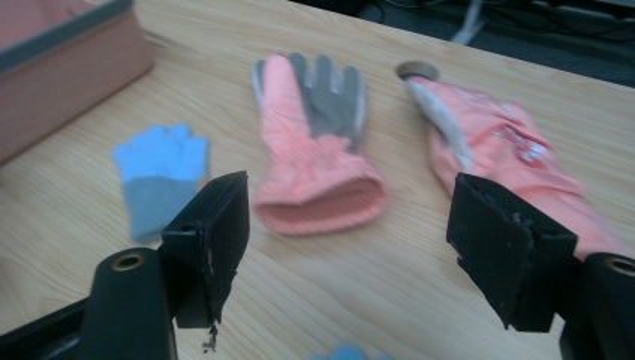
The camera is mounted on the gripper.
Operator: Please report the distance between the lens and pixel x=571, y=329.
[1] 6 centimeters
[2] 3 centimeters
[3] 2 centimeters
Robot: [1] 6 centimeters
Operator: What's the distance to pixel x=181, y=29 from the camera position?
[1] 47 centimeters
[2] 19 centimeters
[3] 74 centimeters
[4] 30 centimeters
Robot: [1] 47 centimeters
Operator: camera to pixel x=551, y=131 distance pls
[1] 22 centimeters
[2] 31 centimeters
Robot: [2] 31 centimeters
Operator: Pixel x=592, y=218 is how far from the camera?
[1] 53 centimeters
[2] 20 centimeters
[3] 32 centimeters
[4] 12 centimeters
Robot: [2] 20 centimeters
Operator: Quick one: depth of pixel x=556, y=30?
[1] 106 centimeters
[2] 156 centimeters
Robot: [2] 156 centimeters
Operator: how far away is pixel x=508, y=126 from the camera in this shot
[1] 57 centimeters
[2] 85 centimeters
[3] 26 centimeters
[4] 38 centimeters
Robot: [3] 26 centimeters
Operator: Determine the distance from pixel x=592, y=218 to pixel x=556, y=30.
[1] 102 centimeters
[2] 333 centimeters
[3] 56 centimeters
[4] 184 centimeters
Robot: [4] 184 centimeters
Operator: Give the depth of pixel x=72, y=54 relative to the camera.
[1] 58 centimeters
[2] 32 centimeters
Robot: [2] 32 centimeters
